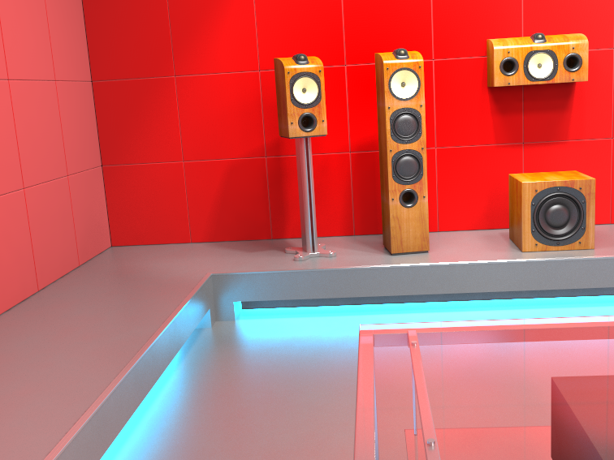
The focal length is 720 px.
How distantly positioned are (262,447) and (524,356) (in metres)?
1.39

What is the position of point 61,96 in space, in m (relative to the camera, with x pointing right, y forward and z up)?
(-1.30, 3.85, 0.71)

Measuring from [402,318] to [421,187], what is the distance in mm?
689

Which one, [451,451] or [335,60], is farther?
[335,60]

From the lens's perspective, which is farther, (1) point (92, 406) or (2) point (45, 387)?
(2) point (45, 387)

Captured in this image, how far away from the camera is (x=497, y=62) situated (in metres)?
3.84

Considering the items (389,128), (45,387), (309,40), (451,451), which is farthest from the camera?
(309,40)

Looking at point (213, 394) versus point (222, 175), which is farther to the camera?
point (222, 175)

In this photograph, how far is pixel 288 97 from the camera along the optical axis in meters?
3.62

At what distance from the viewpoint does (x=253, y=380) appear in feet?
9.45

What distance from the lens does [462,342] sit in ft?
3.95

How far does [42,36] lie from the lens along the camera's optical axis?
3667 mm

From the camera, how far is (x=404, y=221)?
372cm

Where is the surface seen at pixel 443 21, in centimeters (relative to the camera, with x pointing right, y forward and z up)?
(77, 404, 117)

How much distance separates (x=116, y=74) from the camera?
14.0 feet

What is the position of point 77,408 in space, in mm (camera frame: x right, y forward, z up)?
(-671, 2117, -523)

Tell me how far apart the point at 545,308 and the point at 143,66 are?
2.62 m

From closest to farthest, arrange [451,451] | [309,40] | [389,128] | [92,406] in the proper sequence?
[451,451], [92,406], [389,128], [309,40]

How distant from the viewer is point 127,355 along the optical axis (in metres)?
2.53

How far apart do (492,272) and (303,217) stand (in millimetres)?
1027

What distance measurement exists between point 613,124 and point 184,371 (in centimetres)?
276

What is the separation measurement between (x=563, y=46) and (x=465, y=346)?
10.0 feet

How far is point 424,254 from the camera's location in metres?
3.74
